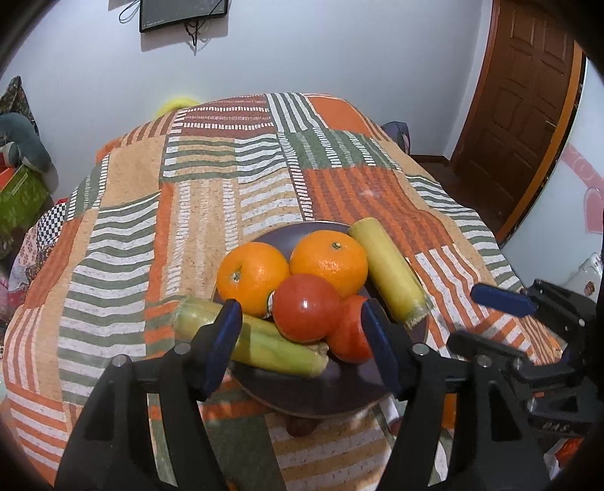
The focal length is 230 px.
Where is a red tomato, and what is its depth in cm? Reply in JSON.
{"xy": [305, 300], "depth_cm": 13.8}
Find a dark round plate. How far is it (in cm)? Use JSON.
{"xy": [344, 389], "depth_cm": 15.3}
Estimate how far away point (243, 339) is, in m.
0.144
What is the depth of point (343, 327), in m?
0.151
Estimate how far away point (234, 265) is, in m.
0.172
